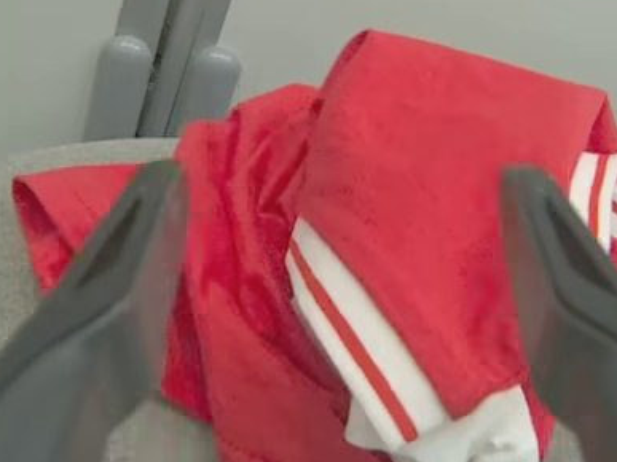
How far from the camera would you say the striped clothing @ x=412, y=266 is? A rough figure will do.
Answer:
21 cm
Looking at this photo, is the surface at x=316, y=209 farther from the camera than the surface at x=139, y=61?
Answer:
no
Could you work out the distance between the surface at x=106, y=184 and the striped clothing @ x=412, y=266? A rough figure will do.
Answer:
13 cm
I need the actual distance from the surface at x=139, y=61 to the surface at x=316, y=209, not the on-screen one. A rough figure will do.
Answer:
41 cm
